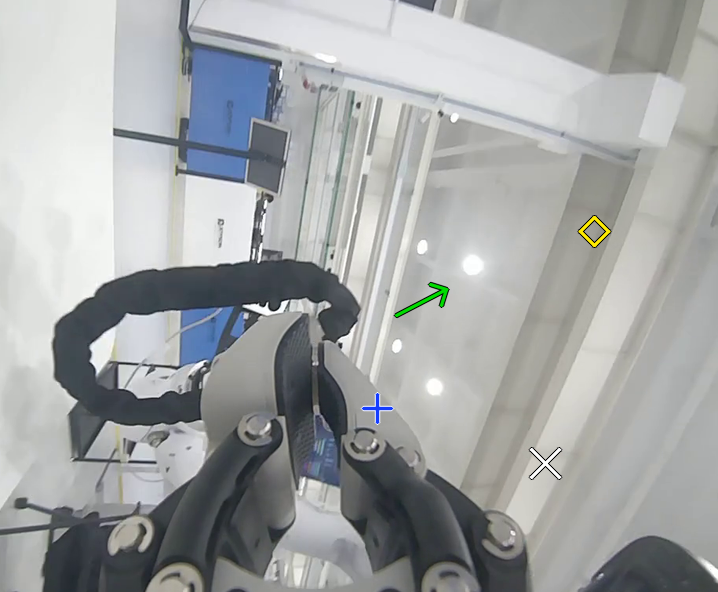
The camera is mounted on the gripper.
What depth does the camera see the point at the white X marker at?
approximately 18.4 ft
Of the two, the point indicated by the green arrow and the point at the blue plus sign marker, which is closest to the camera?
the point at the blue plus sign marker
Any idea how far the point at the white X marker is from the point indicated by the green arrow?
approximately 10.2 ft
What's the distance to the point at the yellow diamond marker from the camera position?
approximately 19.2 ft
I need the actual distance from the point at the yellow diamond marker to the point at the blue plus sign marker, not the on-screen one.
approximately 22.1 ft
